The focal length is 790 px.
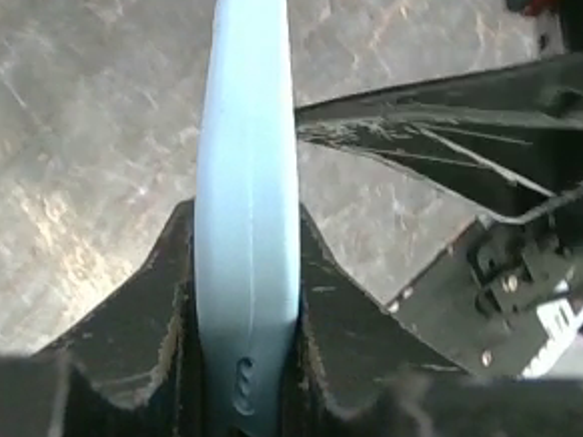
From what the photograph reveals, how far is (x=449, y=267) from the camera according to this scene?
544mm

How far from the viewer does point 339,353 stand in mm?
82

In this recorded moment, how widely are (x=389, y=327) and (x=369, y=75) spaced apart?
43.1cm

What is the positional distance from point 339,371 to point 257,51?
5.6cm

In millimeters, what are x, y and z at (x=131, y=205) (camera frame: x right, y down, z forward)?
(-86, -7, 417)

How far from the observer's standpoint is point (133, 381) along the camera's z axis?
0.234 ft

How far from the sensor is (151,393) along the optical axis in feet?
0.21

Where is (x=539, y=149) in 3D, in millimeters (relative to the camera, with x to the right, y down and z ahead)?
(71, -20, 229)

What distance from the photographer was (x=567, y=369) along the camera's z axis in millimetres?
615

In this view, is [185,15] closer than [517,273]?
Yes

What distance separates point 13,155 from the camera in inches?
15.01

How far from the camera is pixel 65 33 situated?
39.3cm

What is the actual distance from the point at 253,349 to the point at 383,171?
1.379ft

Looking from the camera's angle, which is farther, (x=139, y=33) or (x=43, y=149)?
(x=139, y=33)

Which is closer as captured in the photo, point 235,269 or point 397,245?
point 235,269

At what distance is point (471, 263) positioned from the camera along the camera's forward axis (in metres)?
0.55
